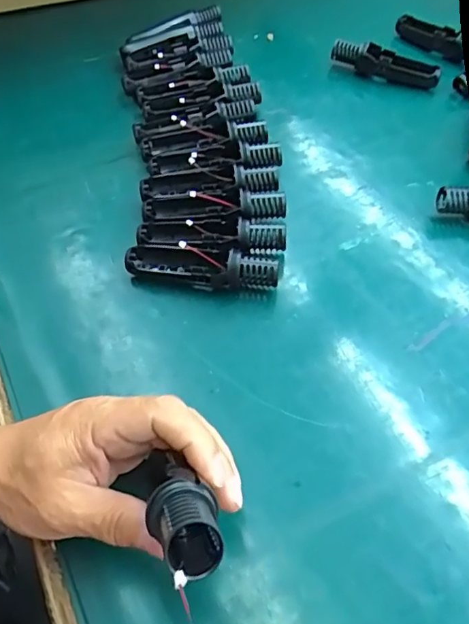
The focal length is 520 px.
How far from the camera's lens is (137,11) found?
706mm

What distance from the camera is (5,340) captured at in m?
0.40

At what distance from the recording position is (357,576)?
0.976 ft

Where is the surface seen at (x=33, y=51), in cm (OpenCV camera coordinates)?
(-25.6, -33.3, 65.8)

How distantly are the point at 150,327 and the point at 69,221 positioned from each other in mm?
140

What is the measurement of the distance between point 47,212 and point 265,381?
259mm

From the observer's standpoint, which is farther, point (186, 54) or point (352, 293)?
point (186, 54)

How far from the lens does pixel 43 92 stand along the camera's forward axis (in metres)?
0.59

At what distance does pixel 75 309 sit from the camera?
1.334 ft

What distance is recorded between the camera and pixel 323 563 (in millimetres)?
302

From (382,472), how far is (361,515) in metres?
0.03

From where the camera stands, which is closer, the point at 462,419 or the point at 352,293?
the point at 462,419

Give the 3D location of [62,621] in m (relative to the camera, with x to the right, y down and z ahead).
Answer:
(-0.096, 0.172, 0.288)

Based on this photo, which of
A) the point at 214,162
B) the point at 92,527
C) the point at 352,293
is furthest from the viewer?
the point at 214,162

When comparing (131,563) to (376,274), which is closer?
(131,563)

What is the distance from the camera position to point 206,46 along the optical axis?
0.58m

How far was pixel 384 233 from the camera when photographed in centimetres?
44.9

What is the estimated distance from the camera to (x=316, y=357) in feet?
1.25

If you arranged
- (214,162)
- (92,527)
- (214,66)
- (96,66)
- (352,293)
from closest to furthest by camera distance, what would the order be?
(92,527), (352,293), (214,162), (214,66), (96,66)

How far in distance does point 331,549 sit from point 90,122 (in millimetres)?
463

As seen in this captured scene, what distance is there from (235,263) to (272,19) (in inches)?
16.99

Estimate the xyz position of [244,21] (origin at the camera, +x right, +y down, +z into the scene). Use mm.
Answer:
(12, -367, 651)

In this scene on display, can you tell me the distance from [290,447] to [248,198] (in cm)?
21.0
